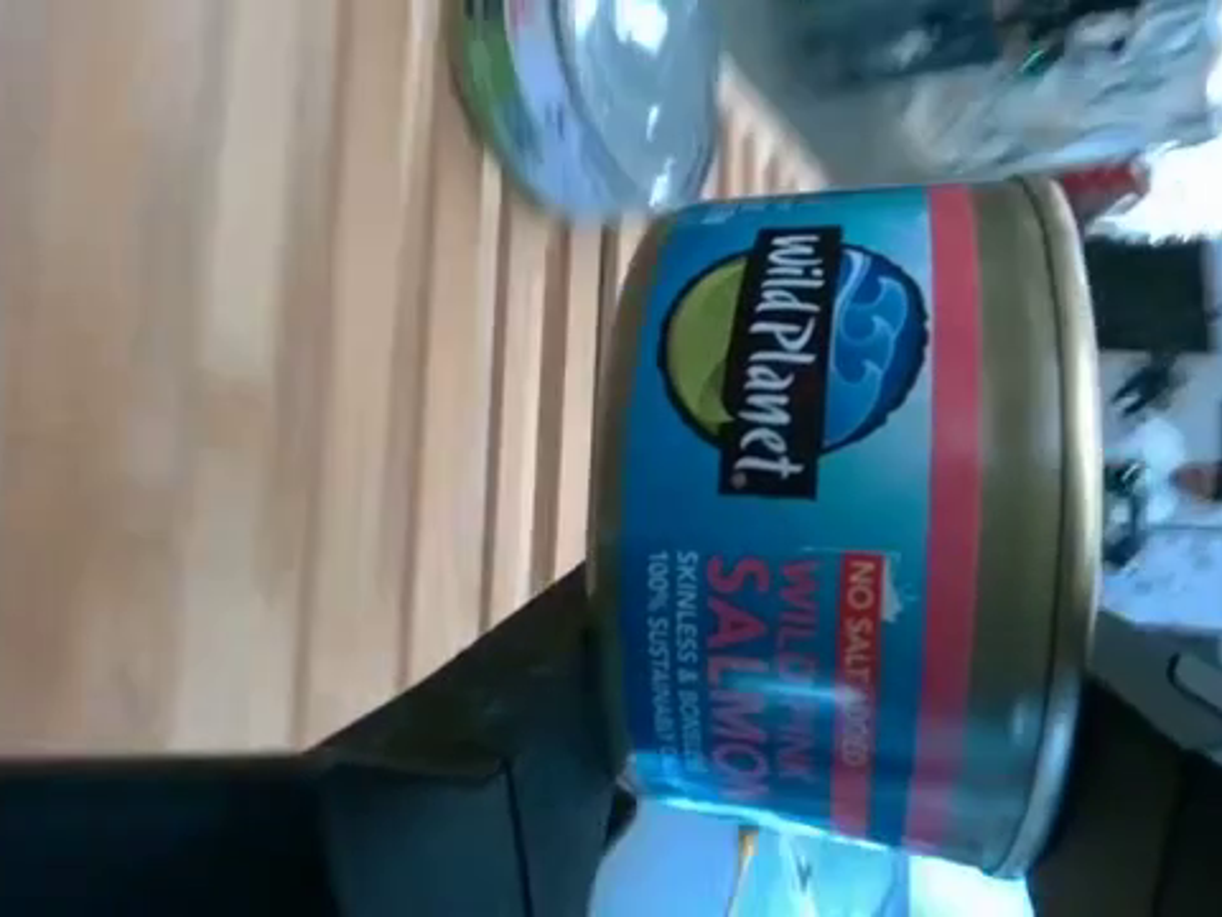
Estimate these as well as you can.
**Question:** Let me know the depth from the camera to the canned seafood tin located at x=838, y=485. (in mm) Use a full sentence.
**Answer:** The z-distance from the camera to the canned seafood tin located at x=838, y=485 is 72mm.

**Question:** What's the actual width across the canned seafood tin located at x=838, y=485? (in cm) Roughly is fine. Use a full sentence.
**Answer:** Edge to edge, the canned seafood tin located at x=838, y=485 spans 4cm.

